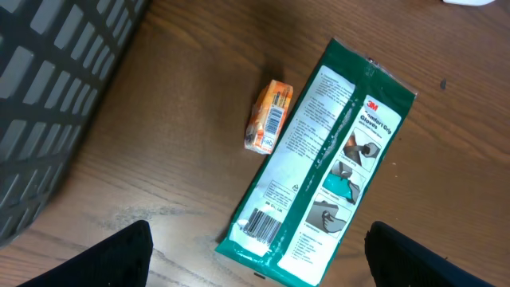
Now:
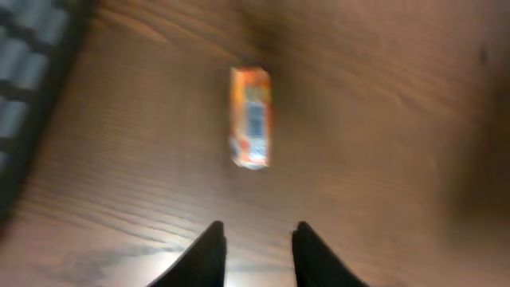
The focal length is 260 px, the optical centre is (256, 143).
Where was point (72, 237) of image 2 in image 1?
[116, 196]
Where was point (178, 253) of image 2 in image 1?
[198, 215]
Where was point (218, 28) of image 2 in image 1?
[243, 40]
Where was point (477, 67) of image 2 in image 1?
[438, 92]
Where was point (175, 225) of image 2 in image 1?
[197, 193]
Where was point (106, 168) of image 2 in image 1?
[146, 145]
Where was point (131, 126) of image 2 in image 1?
[167, 113]
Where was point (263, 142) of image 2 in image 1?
[273, 136]
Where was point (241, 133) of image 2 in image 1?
[260, 126]
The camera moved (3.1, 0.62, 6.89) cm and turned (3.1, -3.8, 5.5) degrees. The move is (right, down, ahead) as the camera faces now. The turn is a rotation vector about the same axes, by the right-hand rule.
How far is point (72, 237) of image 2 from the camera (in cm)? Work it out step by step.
Same point in image 1: (116, 196)
Lens distortion: small
Without the rotation = (116, 196) rotated by (-3.1, 3.8, -5.5) degrees = (142, 221)
Disparity in x = 142 - 72 = 70 px
Pixels from centre = 142 - 256 = -114 px
Depth = (focal length · move right - pixels from centre · move ahead) / disparity = (260 · 3.1 - (-114) · 6.89) / 70 = (806 - (-785.46)) / 70 = 1591.46 / 70 = 22.7 cm
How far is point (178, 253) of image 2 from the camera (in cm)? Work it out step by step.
Same point in image 1: (198, 215)
Lens distortion: small
Without the rotation = (198, 215) rotated by (-3.1, 3.8, -5.5) degrees = (223, 234)
Disparity in x = 223 - 178 = 45 px
Pixels from centre = 223 - 256 = -33 px
Depth = (focal length · move right - pixels from centre · move ahead) / disparity = (260 · 3.1 - (-33) · 6.89) / 45 = (806 - (-227.37)) / 45 = 1033.37 / 45 = 23.0 cm
